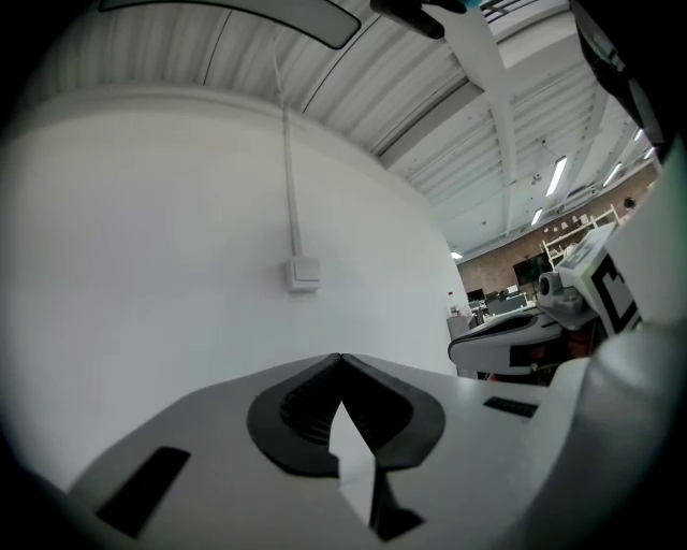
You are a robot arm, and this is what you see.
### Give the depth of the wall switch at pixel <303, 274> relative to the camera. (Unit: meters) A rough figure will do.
0.38 m.

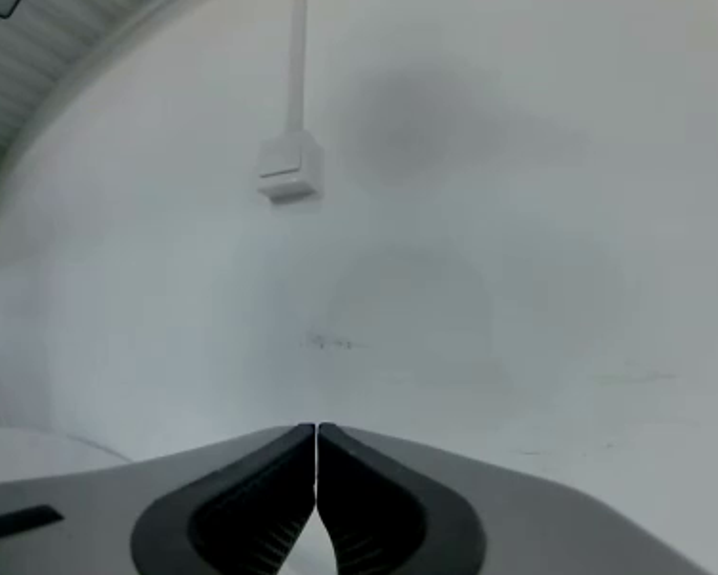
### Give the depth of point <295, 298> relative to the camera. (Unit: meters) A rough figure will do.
0.40 m.

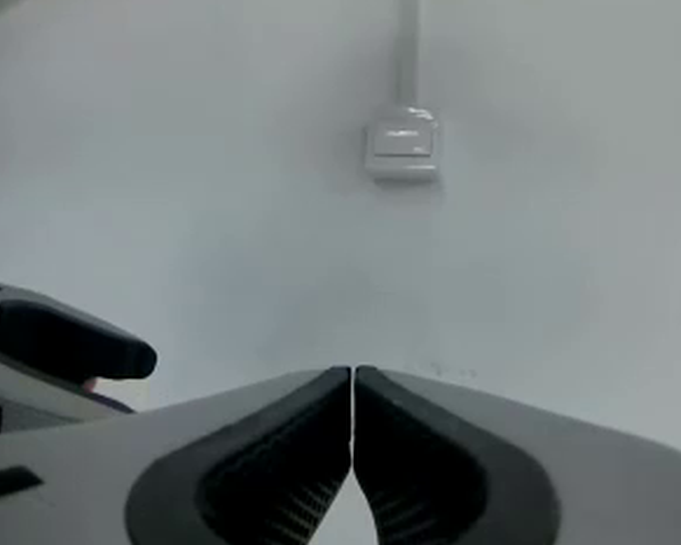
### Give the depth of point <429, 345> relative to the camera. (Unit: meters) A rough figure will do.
0.40 m.

